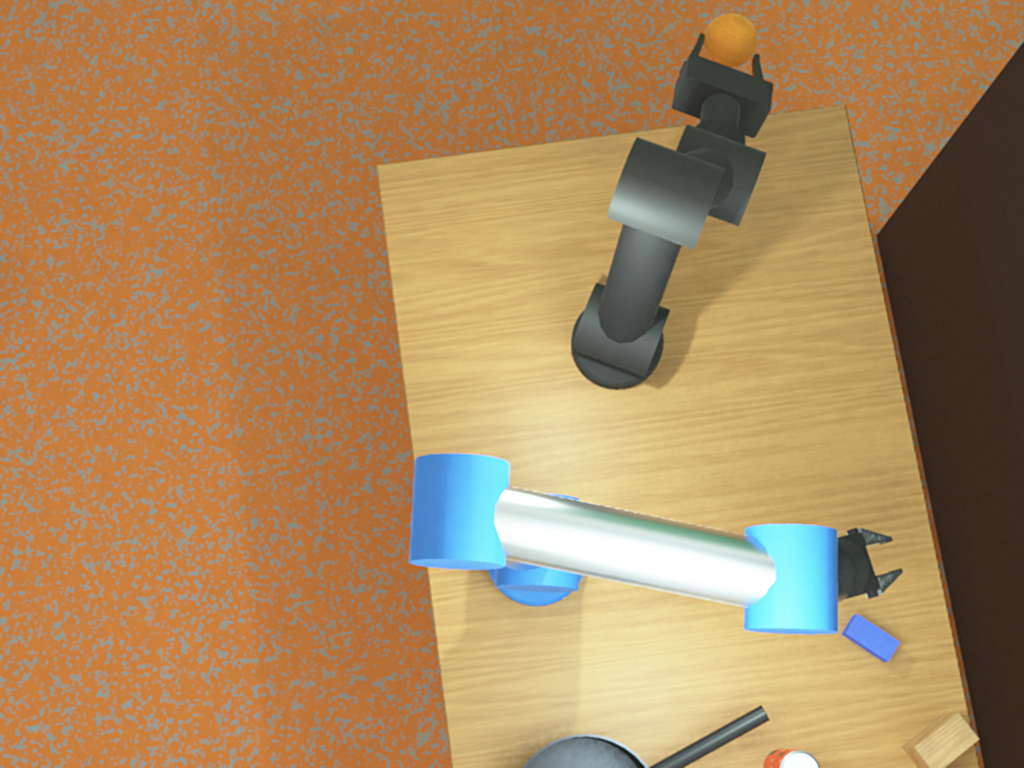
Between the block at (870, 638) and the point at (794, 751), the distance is 0.22 m.
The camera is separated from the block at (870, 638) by 2.03 m.
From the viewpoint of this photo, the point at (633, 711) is 2.03 m away.
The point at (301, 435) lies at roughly 2.88 m from the camera.
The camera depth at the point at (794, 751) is 1.89 m.
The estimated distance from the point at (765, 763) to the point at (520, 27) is 1.69 m.
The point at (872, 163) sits 3.01 m from the camera.
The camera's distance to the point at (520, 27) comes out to 3.07 m.
